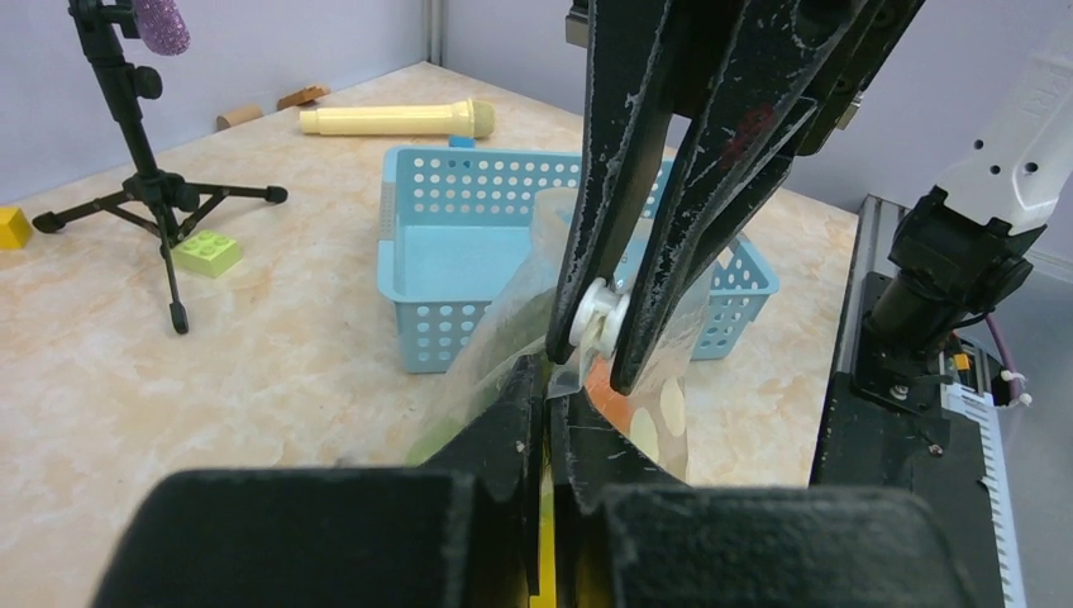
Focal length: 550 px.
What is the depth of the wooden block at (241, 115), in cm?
68.2
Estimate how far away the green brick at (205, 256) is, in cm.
47.1
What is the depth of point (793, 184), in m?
0.79
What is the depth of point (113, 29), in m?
0.36
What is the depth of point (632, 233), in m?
0.12
